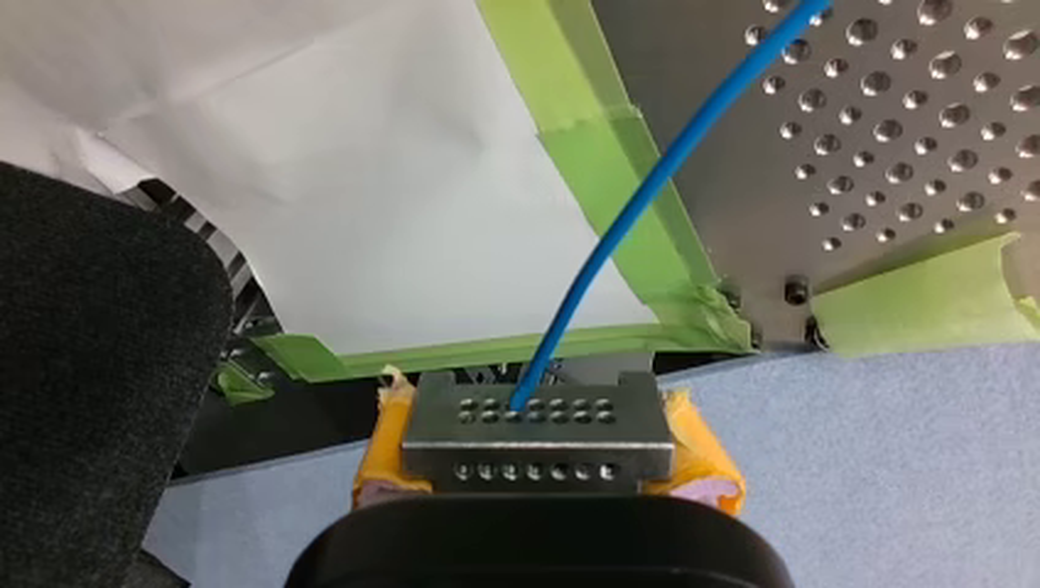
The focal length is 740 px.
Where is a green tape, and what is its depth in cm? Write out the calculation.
Position in the image: (938, 305)
Edges: (830, 342), (1010, 290)
Span in the image = √((1010 - 830)² + (342 - 290)²) = 187 px
Physical span ≈ 7.3 cm
Distance = focal length × physical span / span in the image = 740 × 7.3 / 187 = 28.9 cm
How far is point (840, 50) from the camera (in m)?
0.238
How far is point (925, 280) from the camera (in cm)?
29.7
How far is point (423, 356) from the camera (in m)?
0.474
